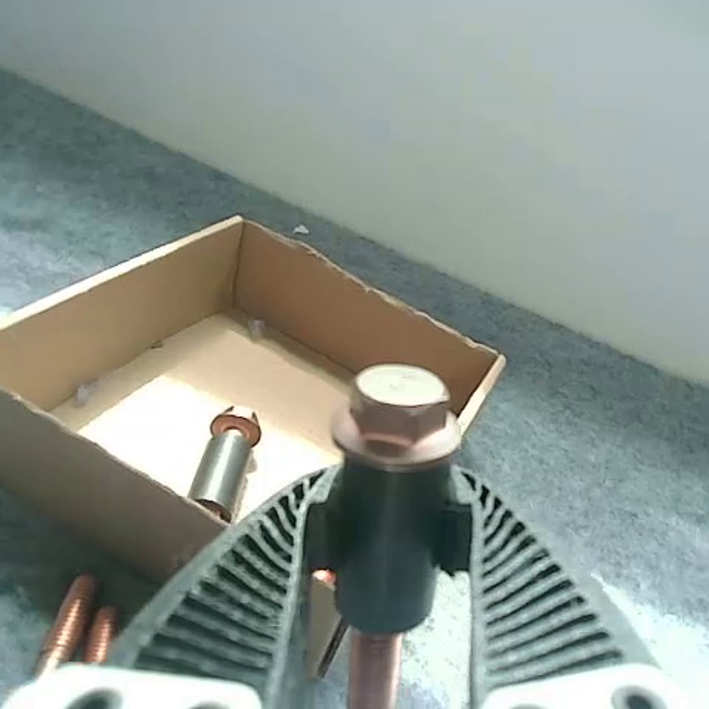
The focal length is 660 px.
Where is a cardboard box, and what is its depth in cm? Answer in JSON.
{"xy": [152, 333], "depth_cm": 30.7}
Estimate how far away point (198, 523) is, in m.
0.20
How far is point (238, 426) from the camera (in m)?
0.27
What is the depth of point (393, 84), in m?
0.42
